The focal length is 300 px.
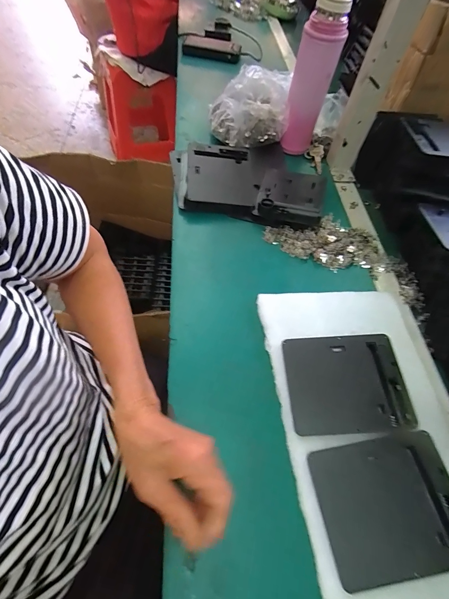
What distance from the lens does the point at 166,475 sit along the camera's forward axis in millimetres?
251

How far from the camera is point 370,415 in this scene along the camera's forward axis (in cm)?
33.9

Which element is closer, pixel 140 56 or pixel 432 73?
pixel 432 73

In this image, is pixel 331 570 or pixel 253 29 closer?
pixel 331 570

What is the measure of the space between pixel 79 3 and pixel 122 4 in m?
0.544

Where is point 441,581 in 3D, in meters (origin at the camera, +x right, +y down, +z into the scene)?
(0.191, 0.248, 0.266)

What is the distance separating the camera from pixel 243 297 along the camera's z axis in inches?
16.80

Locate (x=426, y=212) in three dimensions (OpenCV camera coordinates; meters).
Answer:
(0.308, -0.133, 0.463)

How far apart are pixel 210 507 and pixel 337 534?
5.42 inches

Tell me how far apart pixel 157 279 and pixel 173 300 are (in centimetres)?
54.0

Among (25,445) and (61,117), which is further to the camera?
(61,117)

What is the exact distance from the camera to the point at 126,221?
0.946 m

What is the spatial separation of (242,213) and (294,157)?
0.221m

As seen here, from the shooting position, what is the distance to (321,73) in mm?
532

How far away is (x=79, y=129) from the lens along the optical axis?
1868mm

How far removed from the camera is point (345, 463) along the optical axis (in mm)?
316

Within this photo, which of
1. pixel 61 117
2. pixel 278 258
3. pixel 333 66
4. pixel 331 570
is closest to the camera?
pixel 331 570

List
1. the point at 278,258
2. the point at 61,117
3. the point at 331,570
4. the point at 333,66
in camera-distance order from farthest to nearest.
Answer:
the point at 61,117 > the point at 333,66 > the point at 278,258 > the point at 331,570

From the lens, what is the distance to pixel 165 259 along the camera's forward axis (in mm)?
955

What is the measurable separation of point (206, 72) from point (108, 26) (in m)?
0.949

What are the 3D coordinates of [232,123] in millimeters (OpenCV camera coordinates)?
(15, -329, 567)

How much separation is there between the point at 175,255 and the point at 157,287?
479 mm

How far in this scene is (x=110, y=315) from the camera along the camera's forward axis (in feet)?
1.087
